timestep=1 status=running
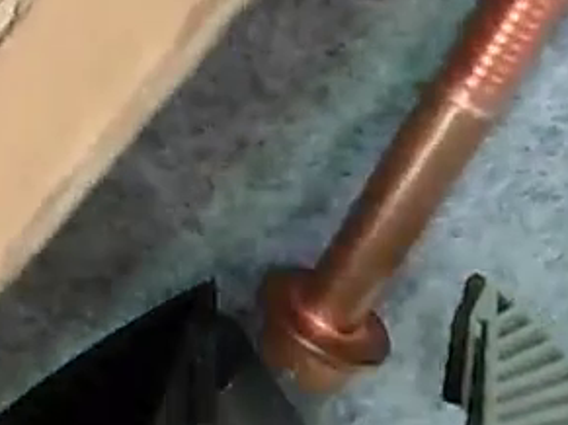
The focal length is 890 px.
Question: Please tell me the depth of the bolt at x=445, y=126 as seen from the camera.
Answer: 11.1 cm

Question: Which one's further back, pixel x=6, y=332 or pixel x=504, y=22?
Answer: pixel x=6, y=332

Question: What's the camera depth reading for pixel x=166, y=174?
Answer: 11.4 cm

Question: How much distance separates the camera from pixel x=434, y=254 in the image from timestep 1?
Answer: 13.1 cm

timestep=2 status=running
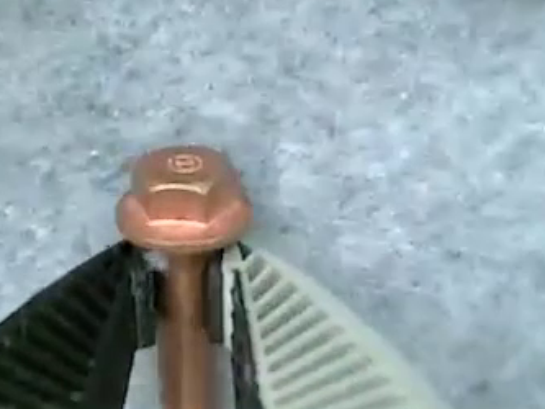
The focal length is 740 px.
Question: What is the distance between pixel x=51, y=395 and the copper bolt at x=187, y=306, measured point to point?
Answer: 3.5 cm

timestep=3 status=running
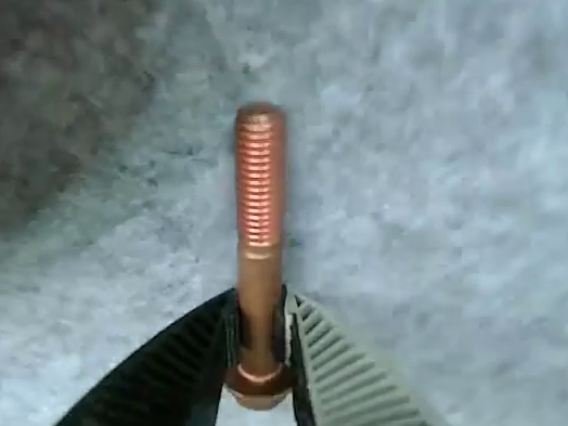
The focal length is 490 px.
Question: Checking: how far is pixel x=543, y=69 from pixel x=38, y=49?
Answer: 8.0 cm

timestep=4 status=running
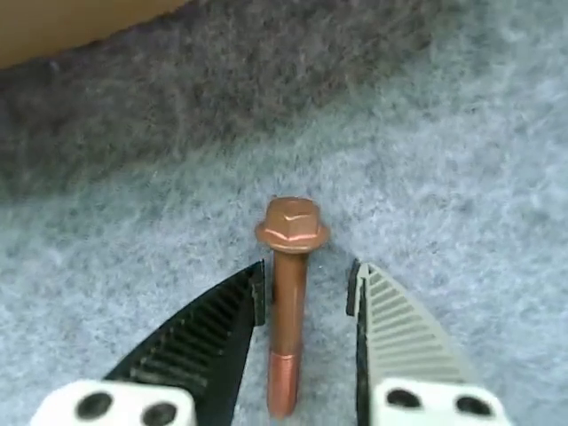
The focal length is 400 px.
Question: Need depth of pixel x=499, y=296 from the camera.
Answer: 12.2 cm

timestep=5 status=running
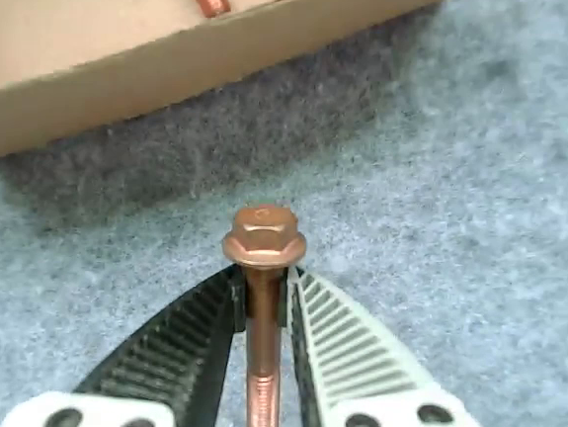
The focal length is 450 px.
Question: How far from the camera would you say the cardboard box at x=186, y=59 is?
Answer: 11.5 cm

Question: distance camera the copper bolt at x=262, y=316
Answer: 11.5 cm

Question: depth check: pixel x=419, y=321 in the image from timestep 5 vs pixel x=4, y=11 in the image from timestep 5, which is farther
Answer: pixel x=419, y=321 in the image from timestep 5

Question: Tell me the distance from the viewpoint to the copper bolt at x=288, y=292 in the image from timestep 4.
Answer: 11.4 cm

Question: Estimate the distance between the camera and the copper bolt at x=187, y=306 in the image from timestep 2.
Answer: 12.1 cm

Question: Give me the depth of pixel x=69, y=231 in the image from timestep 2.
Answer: 12.5 cm

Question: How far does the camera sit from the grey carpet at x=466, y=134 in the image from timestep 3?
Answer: 8.9 cm

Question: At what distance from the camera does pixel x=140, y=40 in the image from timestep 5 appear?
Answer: 14.6 cm

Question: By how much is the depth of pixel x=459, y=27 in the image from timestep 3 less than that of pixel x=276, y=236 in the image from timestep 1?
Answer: 4.7 cm

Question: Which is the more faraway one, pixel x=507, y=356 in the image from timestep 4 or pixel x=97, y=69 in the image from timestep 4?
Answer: pixel x=507, y=356 in the image from timestep 4

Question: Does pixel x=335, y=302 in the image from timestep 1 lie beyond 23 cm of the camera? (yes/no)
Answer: no

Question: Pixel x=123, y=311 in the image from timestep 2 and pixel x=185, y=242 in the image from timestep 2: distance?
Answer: 1.3 cm

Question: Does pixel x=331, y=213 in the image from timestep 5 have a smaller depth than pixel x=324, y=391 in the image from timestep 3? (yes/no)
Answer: no

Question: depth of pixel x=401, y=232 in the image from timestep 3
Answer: 10.5 cm

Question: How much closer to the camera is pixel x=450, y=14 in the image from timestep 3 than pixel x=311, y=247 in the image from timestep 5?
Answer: 8.8 cm

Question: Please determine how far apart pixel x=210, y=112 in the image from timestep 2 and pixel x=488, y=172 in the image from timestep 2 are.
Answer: 4.7 cm

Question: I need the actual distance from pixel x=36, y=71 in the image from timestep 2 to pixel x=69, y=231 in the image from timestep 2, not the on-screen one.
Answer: 2.9 cm

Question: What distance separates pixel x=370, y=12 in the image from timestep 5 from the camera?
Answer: 13.4 cm

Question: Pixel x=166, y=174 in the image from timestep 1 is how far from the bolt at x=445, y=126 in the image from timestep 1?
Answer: 3.6 cm

